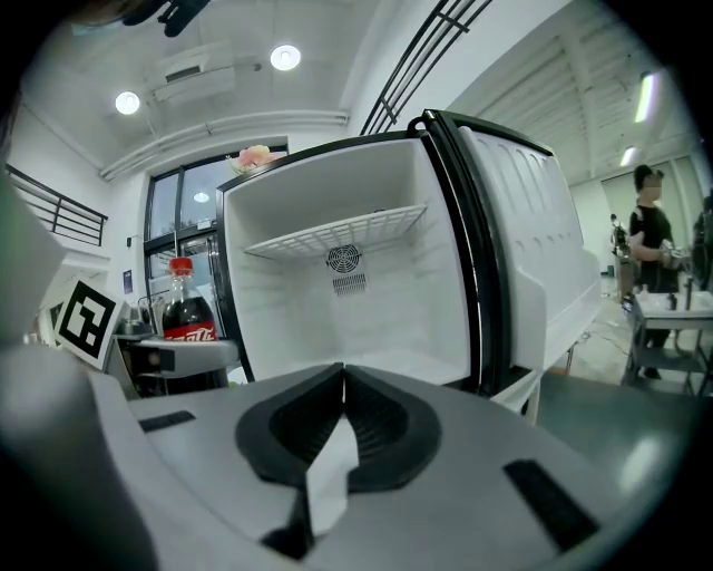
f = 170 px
Distance of the point at (199, 264) from the lens?
[A] 5.898 metres
[B] 12.934 metres
[C] 28.366 metres
[D] 2.689 metres
[D]
Depth of the point at (287, 292) from the viewer?
[A] 0.454 metres
[B] 0.259 metres
[A]
the depth at the point at (423, 181)?
[A] 0.249 metres
[B] 0.157 metres
[A]
How far apart, point to point, are the point at (291, 303) and the point at (287, 292)?
[A] 0.016 metres
[B] 0.032 metres
[B]
Estimate the distance from the camera to the point at (387, 310).
[A] 0.440 metres
[B] 0.252 metres
[A]
Distance, the point at (387, 310) to the point at (413, 309)?
[A] 0.139 metres
[B] 0.019 metres
[C] 0.072 metres
[D] 0.037 metres
[C]
